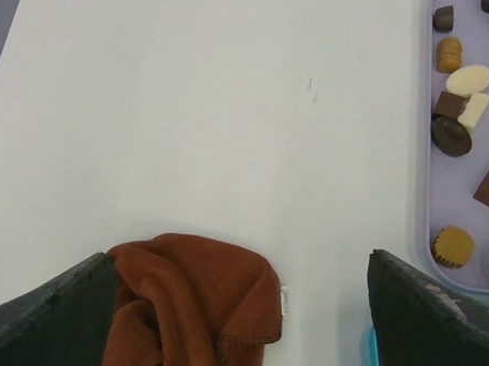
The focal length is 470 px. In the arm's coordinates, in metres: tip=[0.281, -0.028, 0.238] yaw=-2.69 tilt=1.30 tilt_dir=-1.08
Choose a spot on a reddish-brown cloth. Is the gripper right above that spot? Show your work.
Reddish-brown cloth: pixel (195, 325)
Where the gripper would land: (279, 347)
Error right in the picture ≈ -0.058 m
Error up in the picture ≈ 0.013 m
Picture right, in the arm's axes = (cos(yaw), sin(yaw)) = (cos(-2.69), sin(-2.69)) = (-0.900, -0.436)
Picture up, in the arm's axes = (-sin(yaw), cos(yaw)) = (0.436, -0.900)
Move = error right × picture right + error up × picture up = -0.058 × (-0.900, -0.436) + 0.013 × (0.436, -0.900) = (0.058, 0.014) m
New position = tip + move = (0.281, -0.028) + (0.058, 0.014) = (0.339, -0.014) m
Distance to move = √(0.058² + 0.014²) = 0.060 m
Lined up (within 0.02 m)? 0.060 ≥ 0.02, so no
